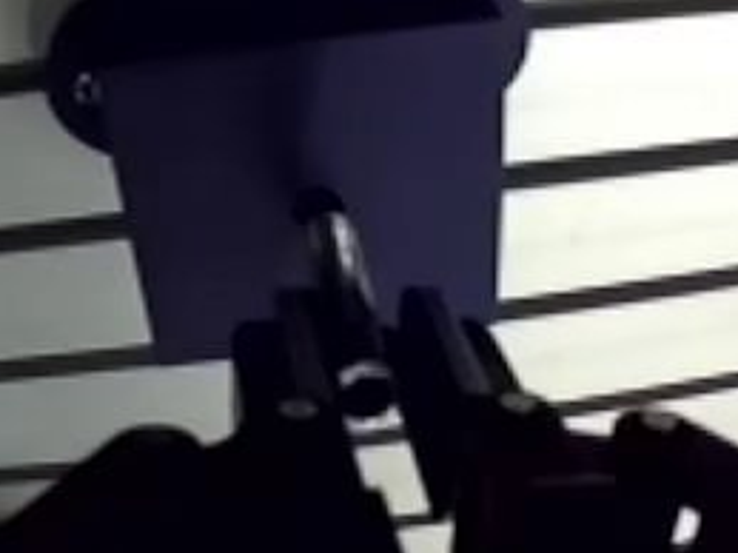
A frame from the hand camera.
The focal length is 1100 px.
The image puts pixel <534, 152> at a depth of 29.7cm.
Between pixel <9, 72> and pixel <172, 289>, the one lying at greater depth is pixel <9, 72>.
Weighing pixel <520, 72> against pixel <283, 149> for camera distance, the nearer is pixel <283, 149>.
